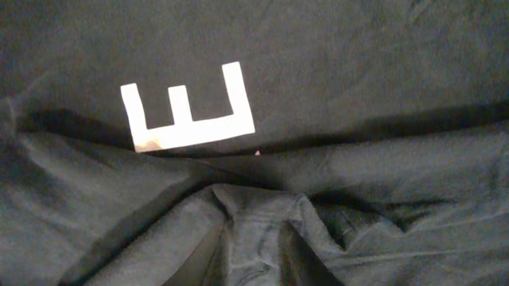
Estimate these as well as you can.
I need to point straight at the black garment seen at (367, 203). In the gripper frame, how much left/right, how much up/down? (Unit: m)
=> right by 0.07 m, then down by 0.04 m
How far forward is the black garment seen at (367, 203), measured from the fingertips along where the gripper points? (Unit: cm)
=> 6 cm
